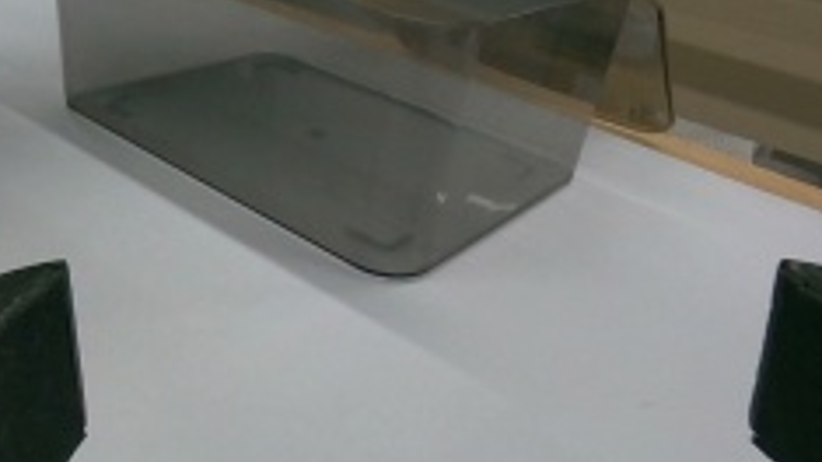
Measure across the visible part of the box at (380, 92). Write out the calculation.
True size ~ 25.4 cm
Endpoints: (60, 12), (582, 143)
Size in pixels = sqrt((582 - 60)**2 + (143 - 12)**2) = 538 px
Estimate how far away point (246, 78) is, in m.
0.292
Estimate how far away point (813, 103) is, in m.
1.314
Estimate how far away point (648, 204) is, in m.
0.373
